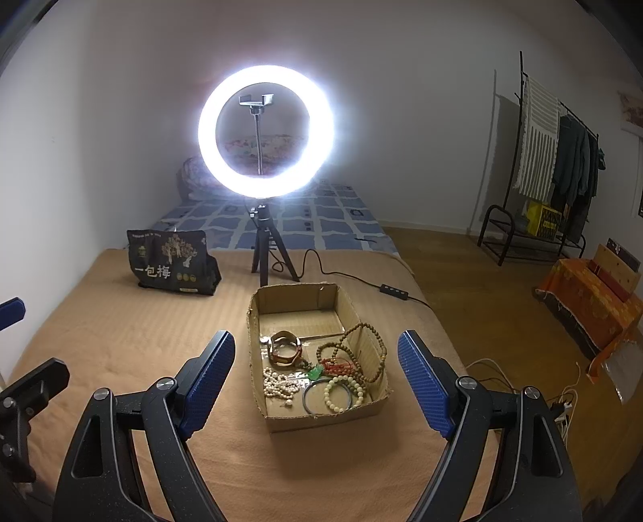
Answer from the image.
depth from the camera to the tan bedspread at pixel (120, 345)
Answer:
Approx. 35.3 centimeters.
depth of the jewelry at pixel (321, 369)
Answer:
Approx. 35.9 centimeters.
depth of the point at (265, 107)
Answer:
Approx. 37.2 centimeters.
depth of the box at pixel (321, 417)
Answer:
Approx. 24.8 centimeters.
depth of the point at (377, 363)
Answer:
Approx. 32.9 centimeters.
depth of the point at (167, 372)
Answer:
Approx. 33.0 centimeters.
